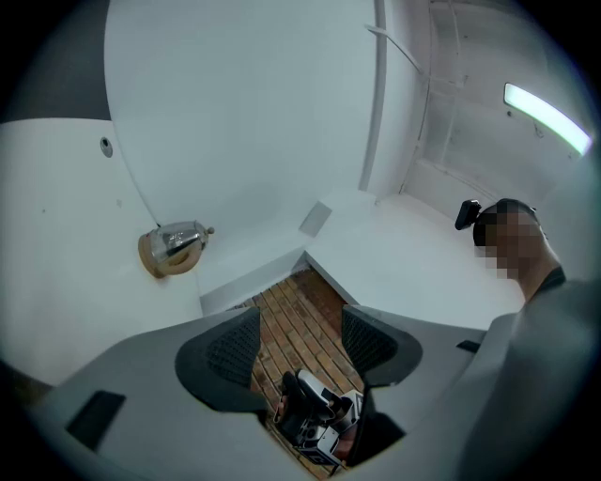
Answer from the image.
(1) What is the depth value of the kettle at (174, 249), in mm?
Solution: about 338 mm
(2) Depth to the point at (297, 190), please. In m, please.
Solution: about 0.775 m
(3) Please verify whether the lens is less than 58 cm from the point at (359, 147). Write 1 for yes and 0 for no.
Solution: 0
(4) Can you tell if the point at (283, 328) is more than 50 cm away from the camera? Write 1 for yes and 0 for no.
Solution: 1
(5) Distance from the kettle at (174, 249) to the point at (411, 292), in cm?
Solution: about 107.1 cm
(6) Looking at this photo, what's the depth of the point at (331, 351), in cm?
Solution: about 57.4 cm
